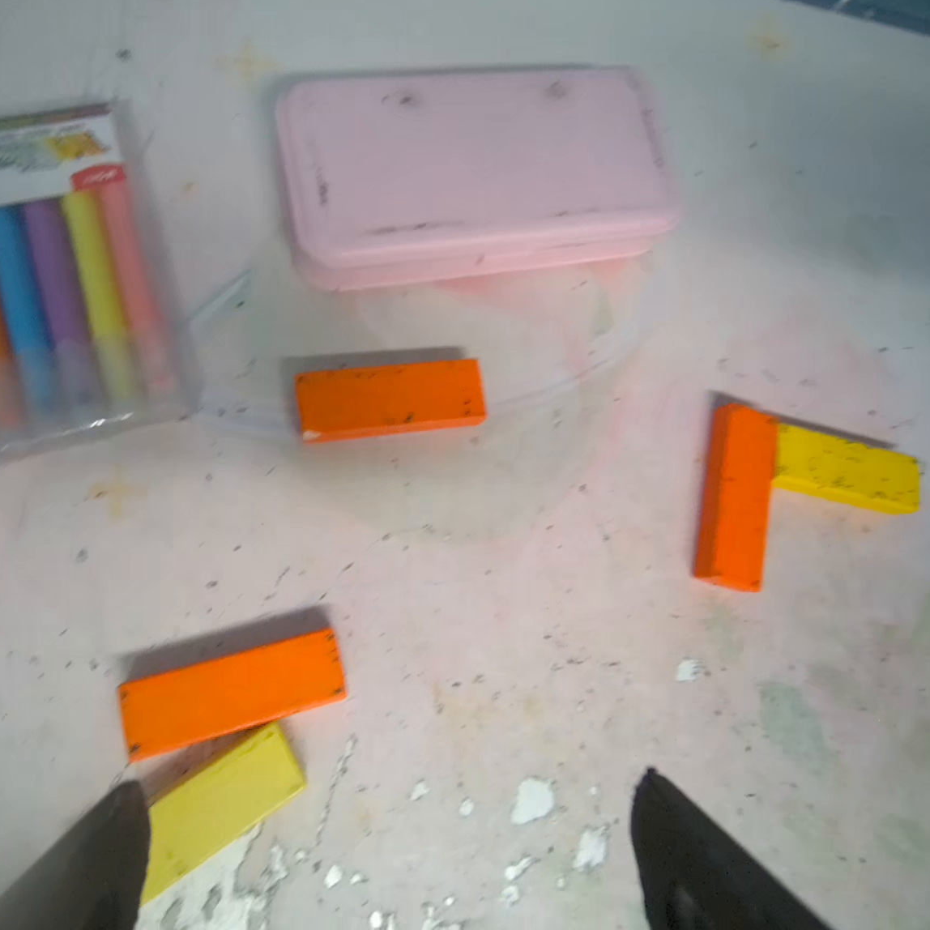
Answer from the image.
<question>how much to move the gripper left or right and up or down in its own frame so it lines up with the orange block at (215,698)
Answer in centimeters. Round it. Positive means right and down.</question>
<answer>-7, 9</answer>
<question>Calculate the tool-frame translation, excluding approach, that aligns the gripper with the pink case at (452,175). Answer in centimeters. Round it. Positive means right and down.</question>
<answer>3, -9</answer>
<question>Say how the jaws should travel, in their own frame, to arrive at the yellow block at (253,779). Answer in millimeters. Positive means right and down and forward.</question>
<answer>-55, 113, 83</answer>
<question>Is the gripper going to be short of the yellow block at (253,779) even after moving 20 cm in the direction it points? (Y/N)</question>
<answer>N</answer>
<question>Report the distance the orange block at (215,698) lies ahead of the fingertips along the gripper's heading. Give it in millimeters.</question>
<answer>100</answer>
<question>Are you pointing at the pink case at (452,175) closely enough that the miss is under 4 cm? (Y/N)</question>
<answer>N</answer>
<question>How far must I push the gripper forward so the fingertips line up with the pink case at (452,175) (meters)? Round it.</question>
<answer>0.22</answer>
